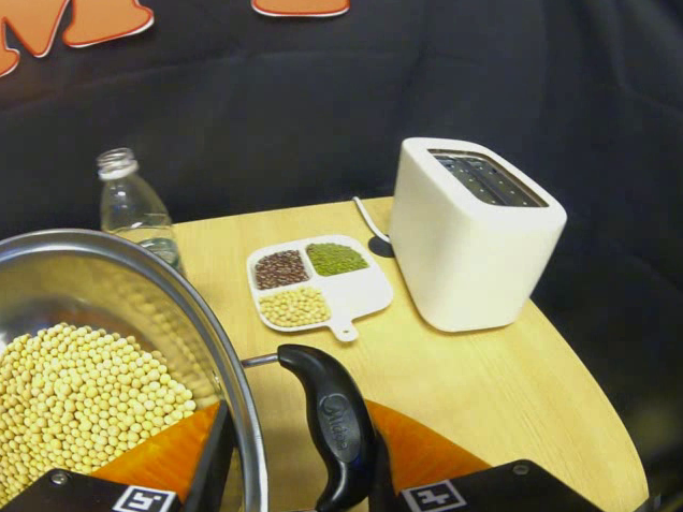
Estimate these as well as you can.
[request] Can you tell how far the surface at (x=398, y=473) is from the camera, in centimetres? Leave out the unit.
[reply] 8.6
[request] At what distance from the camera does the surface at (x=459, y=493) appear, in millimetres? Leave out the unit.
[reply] 67
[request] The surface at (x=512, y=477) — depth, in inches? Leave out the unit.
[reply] 2.8
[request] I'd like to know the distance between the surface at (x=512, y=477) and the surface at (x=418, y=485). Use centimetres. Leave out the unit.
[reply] 2.8
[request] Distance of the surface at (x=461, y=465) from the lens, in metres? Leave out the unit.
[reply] 0.089
